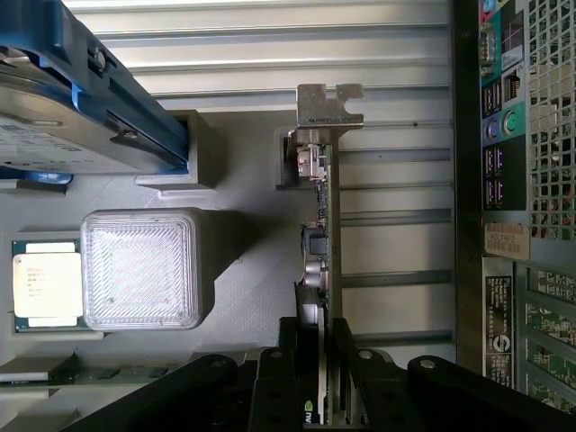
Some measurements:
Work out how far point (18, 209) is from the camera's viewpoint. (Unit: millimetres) Roughly 218 millimetres.
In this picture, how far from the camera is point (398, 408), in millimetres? The depth is 82 millimetres.
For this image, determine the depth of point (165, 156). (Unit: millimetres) It's roughly 165 millimetres from the lens.
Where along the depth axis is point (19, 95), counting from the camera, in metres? Somewhere near 0.089 metres.
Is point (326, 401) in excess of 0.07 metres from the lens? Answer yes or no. yes
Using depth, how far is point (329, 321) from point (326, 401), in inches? Roughly 1.4 inches in a straight line.
